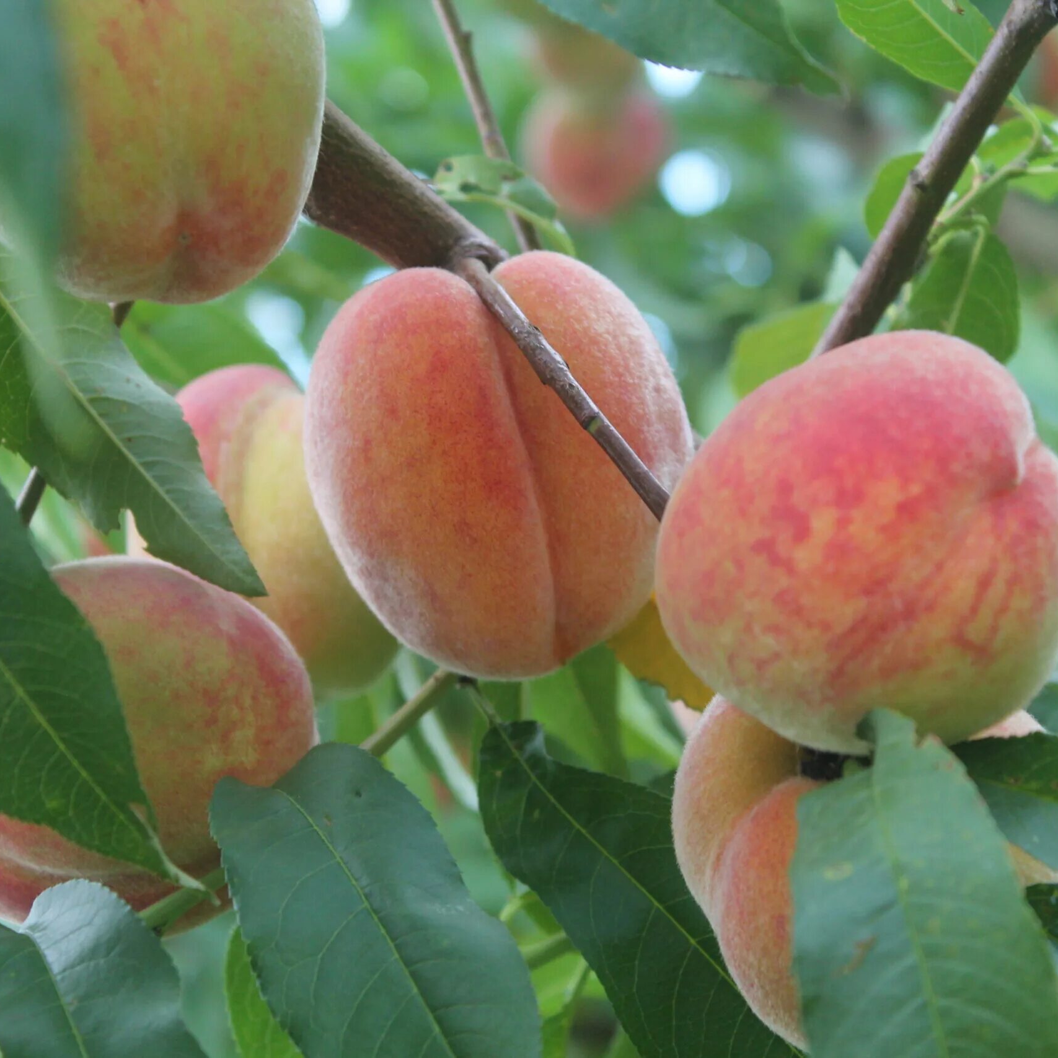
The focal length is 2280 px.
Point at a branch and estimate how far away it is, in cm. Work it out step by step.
Location: (455, 246)
Endpoints: (325, 113), (668, 497)
Size in the image = sqrt((668 - 325)**2 + (497 - 113)**2) = 515 px
Real size ~ 9.8 cm
Distance = focal length * real size / size in the image = 2280 * 9.8 / 515 = 43.4 cm
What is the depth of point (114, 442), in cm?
40.2
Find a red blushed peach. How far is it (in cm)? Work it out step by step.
Location: (489, 463)
Endpoints: (454, 276), (527, 676)
Size in the image = sqrt((527 - 454)**2 + (676 - 276)**2) = 407 px
Real size ~ 7.2 cm
Distance = focal length * real size / size in the image = 2280 * 7.2 / 407 = 40.3 cm
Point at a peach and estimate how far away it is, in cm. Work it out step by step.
Location: (874, 545)
Endpoints: (678, 646), (1052, 455)
Size in the image = sqrt((1052 - 678)**2 + (646 - 455)**2) = 420 px
Real size ~ 6.1 cm
Distance = focal length * real size / size in the image = 2280 * 6.1 / 420 = 33.1 cm
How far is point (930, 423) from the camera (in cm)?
33.4
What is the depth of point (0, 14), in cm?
24.9
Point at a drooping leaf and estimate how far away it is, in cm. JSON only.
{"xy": [49, 376], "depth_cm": 40.5}
